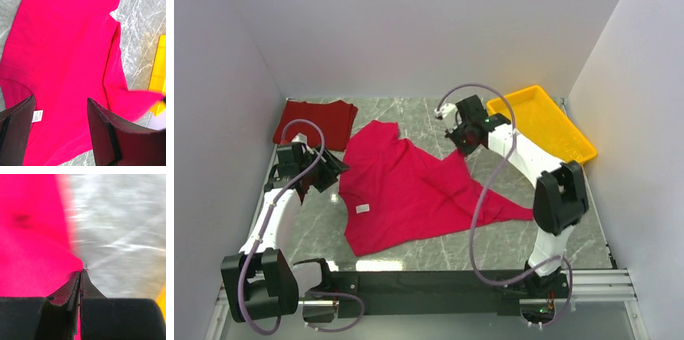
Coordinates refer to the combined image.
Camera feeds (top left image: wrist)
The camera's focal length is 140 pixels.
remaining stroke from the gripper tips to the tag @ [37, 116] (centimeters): 4
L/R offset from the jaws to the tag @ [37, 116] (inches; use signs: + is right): -2
